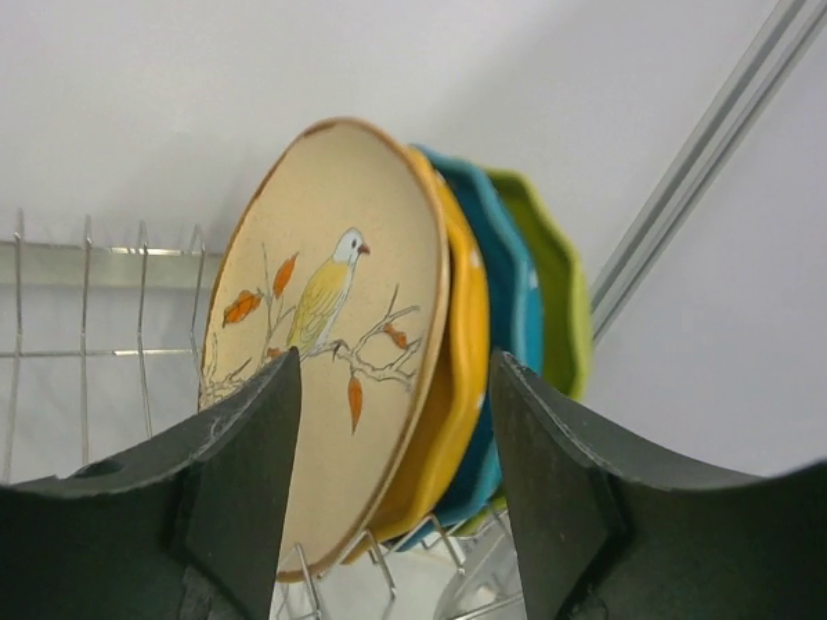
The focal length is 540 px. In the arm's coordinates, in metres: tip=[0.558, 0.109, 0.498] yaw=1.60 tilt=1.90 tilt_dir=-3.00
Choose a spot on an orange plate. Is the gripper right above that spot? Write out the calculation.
Orange plate: pixel (463, 357)
Spot straight below the gripper: (307, 571)
Gap right in the image ≈ 0.028 m
Gap up in the image ≈ 0.029 m
Image right, in the arm's axes = (cos(yaw), sin(yaw)) = (cos(1.60), sin(1.60)) = (-0.029, 1.000)
Image up, in the arm's axes = (-sin(yaw), cos(yaw)) = (-1.000, -0.029)
Move = gap right × image right + gap up × image up = 0.028 × (-0.029, 1.000) + 0.029 × (-1.000, -0.029) = (-0.030, 0.027) m
New position = tip + move = (0.558, 0.109) + (-0.030, 0.027) = (0.528, 0.136) m
Length of the move = √((-0.030)² + 0.027²) = 0.040 m
Lined up (within 0.02 m)? 0.040 ≥ 0.02, so no
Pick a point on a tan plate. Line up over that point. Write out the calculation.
Tan plate: pixel (329, 316)
Spot straight below the gripper: (307, 571)
Gap right in the image ≈ -0.016 m, after correcting for the viewing angle (in raw pixels, the point is right of the landing spot)
Gap up in the image ≈ 0.078 m
Image right, in the arm's axes = (cos(yaw), sin(yaw)) = (cos(1.60), sin(1.60)) = (-0.029, 1.000)
Image up, in the arm's axes = (-sin(yaw), cos(yaw)) = (-1.000, -0.029)
Move = gap right × image right + gap up × image up = -0.016 × (-0.029, 1.000) + 0.078 × (-1.000, -0.029) = (-0.078, -0.018) m
New position = tip + move = (0.558, 0.109) + (-0.078, -0.018) = (0.480, 0.091) m
Length of the move = √((-0.078)² + (-0.018)²) = 0.080 m
Lined up before moving (within 0.02 m)? 0.080 ≥ 0.02, so no
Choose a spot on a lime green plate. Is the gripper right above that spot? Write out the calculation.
Lime green plate: pixel (558, 302)
Spot straight below the gripper: (307, 571)
Gap right in the image ≈ 0.072 m
Gap up in the image ≈ 0.074 m
Image right, in the arm's axes = (cos(yaw), sin(yaw)) = (cos(1.60), sin(1.60)) = (-0.029, 1.000)
Image up, in the arm's axes = (-sin(yaw), cos(yaw)) = (-1.000, -0.029)
Move = gap right × image right + gap up × image up = 0.072 × (-0.029, 1.000) + 0.074 × (-1.000, -0.029) = (-0.076, 0.070) m
New position = tip + move = (0.558, 0.109) + (-0.076, 0.070) = (0.482, 0.179) m
Length of the move = √((-0.076)² + 0.070²) = 0.103 m
Lined up (within 0.02 m)? 0.103 ≥ 0.02, so no
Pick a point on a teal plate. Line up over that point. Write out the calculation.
Teal plate: pixel (509, 288)
Spot straight below the gripper: (307, 571)
Gap right in the image ≈ 0.045 m
Gap up in the image ≈ 0.063 m
Image right, in the arm's axes = (cos(yaw), sin(yaw)) = (cos(1.60), sin(1.60)) = (-0.029, 1.000)
Image up, in the arm's axes = (-sin(yaw), cos(yaw)) = (-1.000, -0.029)
Move = gap right × image right + gap up × image up = 0.045 × (-0.029, 1.000) + 0.063 × (-1.000, -0.029) = (-0.064, 0.043) m
New position = tip + move = (0.558, 0.109) + (-0.064, 0.043) = (0.494, 0.152) m
Length of the move = √((-0.064)² + 0.043²) = 0.077 m
Lined up before moving (within 0.02 m)? 0.077 ≥ 0.02, so no
